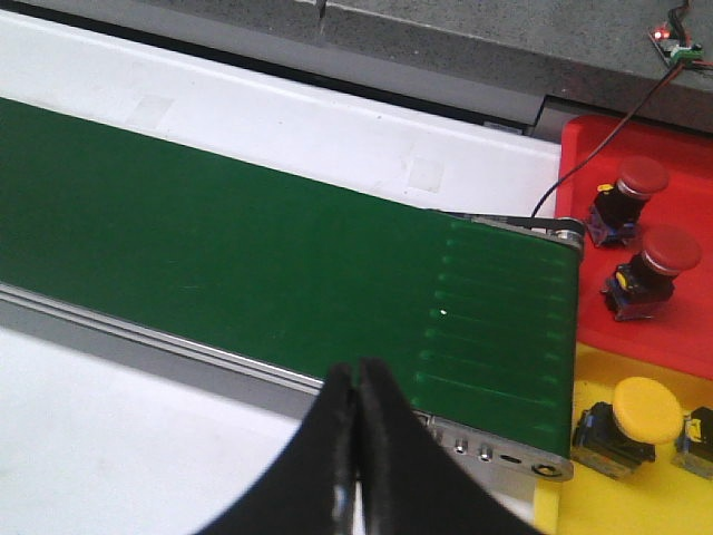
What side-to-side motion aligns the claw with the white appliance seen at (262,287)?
I can't tell, because I don't see any white appliance.
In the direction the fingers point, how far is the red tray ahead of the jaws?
About 0.283 m, forward only.
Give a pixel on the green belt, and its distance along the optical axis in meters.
(279,258), 0.360 m
